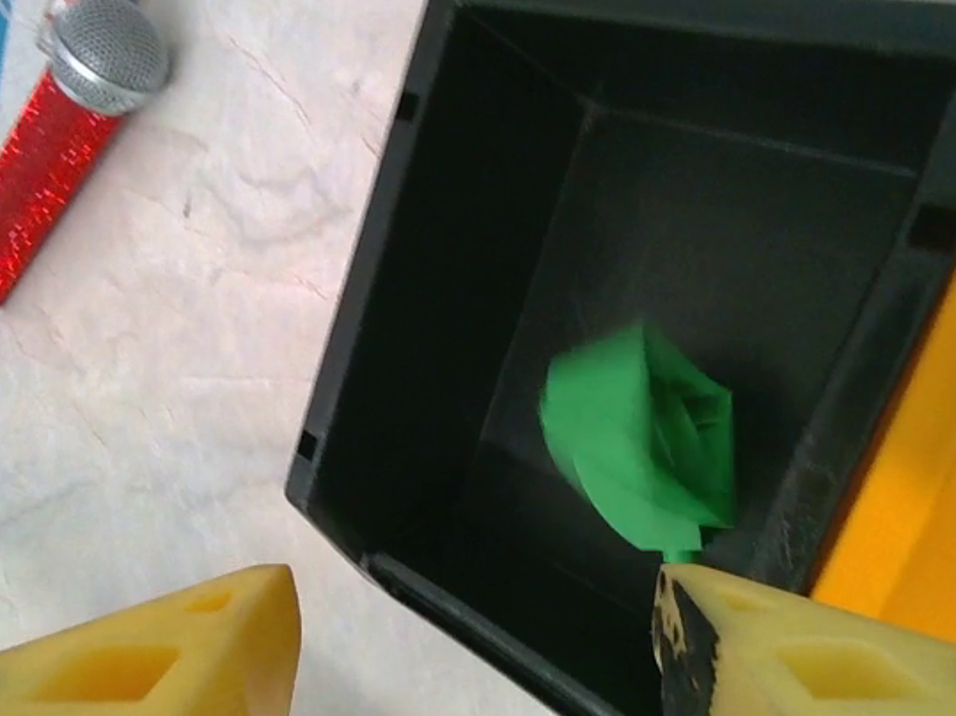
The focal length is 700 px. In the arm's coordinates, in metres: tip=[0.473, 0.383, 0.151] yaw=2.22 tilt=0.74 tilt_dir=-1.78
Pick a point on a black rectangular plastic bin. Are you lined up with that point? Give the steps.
Black rectangular plastic bin: pixel (752, 172)
Spot straight below the gripper: (670, 503)
Offset right in the picture: about 0.019 m
Offset up in the picture: about 0.089 m
Picture right, in the arm's axes = (cos(yaw), sin(yaw)) = (cos(2.22), sin(2.22)) = (-0.605, 0.797)
Picture up, in the arm's axes = (-sin(yaw), cos(yaw)) = (-0.797, -0.605)
Move = offset right * picture right + offset up * picture up = 0.019 * (-0.605, 0.797) + 0.089 * (-0.797, -0.605) = (-0.082, -0.039) m
Goal = tip + move = (0.473, 0.383) + (-0.082, -0.039) = (0.391, 0.344) m
Length of the move = sqrt((-0.082)^2 + (-0.039)^2) = 0.091 m
Lined up (within 0.02 m)? 0.091 >= 0.02, so no
